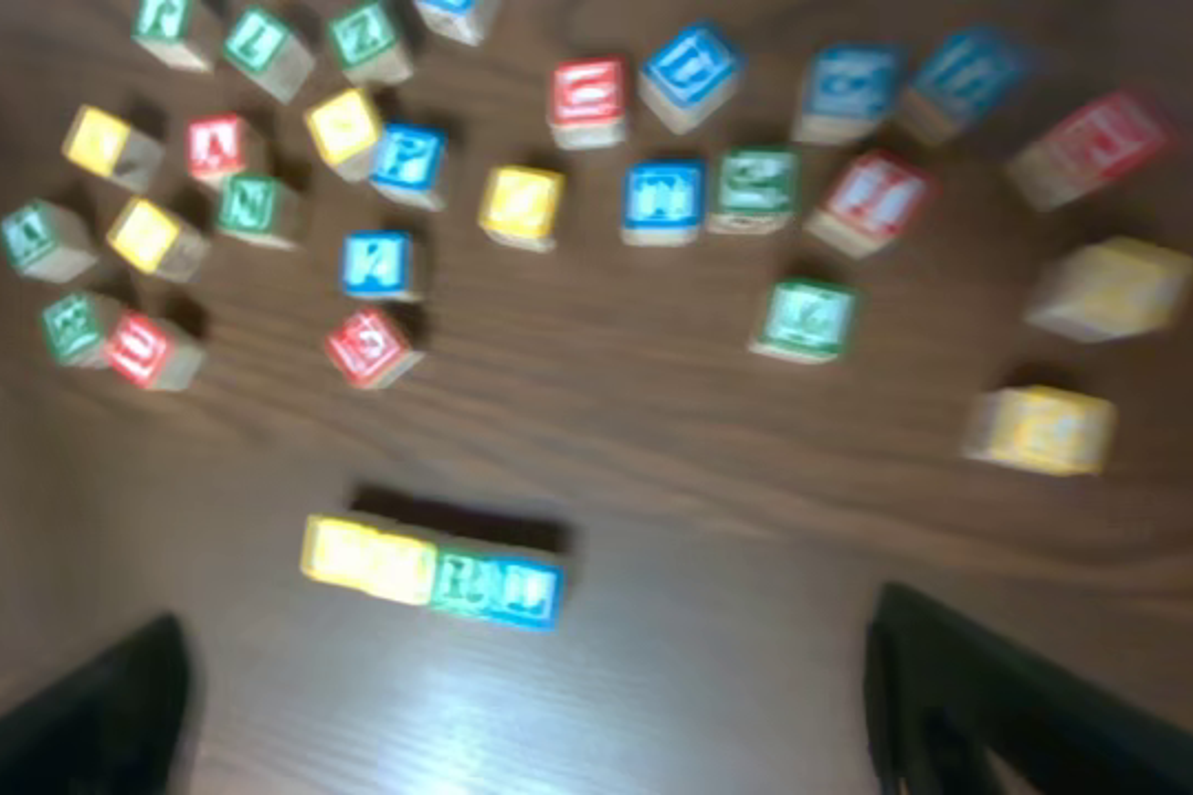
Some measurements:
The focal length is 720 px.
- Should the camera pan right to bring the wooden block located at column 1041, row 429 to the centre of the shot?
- Yes.
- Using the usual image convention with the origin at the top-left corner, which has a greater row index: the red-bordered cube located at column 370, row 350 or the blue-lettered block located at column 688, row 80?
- The red-bordered cube.
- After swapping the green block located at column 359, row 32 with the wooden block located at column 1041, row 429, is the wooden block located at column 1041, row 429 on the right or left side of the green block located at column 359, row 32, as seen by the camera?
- Left.
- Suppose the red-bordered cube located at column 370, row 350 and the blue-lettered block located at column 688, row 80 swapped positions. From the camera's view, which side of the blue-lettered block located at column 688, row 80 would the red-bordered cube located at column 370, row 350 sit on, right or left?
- Right.
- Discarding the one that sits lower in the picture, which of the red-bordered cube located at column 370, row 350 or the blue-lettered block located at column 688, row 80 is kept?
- The blue-lettered block.
